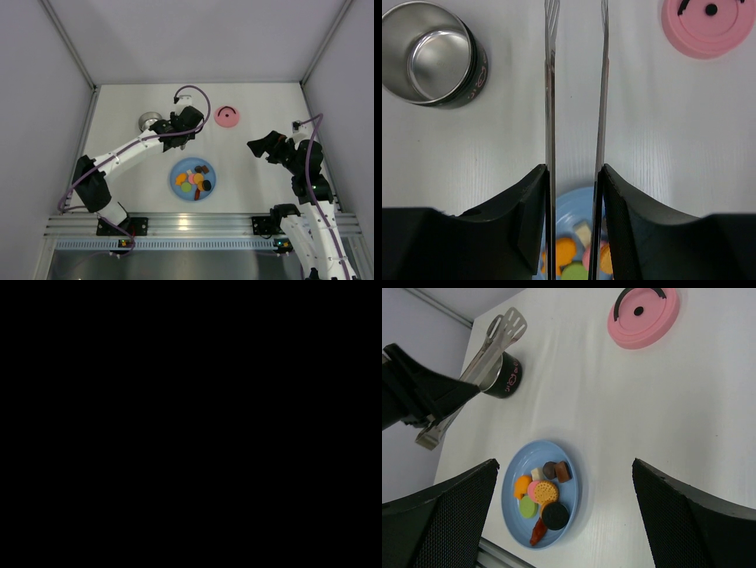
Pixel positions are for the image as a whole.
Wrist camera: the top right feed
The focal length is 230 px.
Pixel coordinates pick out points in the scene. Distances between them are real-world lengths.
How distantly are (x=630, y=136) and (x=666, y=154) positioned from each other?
59mm

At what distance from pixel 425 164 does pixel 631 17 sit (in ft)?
1.200

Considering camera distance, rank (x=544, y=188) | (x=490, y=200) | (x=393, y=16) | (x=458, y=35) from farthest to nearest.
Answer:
(x=458, y=35) → (x=393, y=16) → (x=544, y=188) → (x=490, y=200)

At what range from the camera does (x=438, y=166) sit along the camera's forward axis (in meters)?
0.327

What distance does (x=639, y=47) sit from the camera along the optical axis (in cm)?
32.6

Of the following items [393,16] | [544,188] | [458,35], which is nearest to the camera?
[544,188]

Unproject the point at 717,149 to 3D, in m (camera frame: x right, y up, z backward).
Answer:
(0.210, -0.013, -0.326)

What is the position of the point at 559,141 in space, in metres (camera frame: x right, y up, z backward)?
(-0.018, -0.002, -0.326)

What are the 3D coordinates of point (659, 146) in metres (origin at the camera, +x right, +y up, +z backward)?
(0.126, -0.009, -0.326)

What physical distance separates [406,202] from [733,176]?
0.474 metres

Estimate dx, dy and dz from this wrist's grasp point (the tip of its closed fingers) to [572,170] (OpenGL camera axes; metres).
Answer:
(0.000, -0.023, -0.177)

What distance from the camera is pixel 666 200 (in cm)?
32.6

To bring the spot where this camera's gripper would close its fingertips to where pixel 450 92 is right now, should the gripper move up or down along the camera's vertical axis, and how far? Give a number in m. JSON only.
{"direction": "up", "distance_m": 0.075}

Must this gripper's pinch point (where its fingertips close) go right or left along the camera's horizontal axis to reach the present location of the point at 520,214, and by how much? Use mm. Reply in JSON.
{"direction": "left", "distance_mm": 19}

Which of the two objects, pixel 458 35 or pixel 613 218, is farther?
pixel 458 35

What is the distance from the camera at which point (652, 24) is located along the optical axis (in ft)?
1.070

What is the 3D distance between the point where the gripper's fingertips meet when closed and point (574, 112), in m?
0.187

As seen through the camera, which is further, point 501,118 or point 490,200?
point 501,118

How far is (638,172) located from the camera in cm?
32.6

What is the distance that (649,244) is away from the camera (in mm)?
55

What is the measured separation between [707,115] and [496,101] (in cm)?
30.4

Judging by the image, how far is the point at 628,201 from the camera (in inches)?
3.44

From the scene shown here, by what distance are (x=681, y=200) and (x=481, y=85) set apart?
323mm

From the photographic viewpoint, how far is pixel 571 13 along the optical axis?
1.071 feet

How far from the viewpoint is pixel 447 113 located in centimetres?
32.7

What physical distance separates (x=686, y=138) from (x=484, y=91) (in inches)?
11.71

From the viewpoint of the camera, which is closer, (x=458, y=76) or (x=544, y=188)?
(x=544, y=188)
